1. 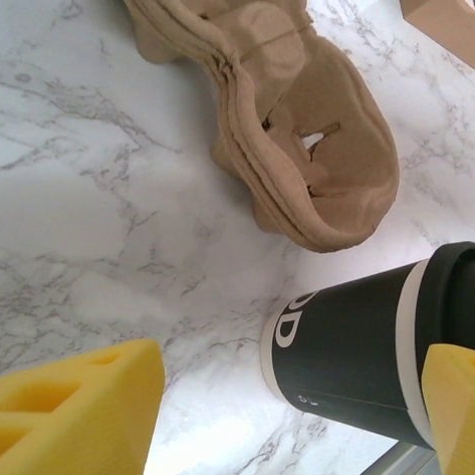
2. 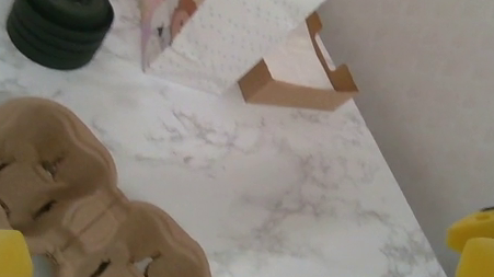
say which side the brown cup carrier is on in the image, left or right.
left
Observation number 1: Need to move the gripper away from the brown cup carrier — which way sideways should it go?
left
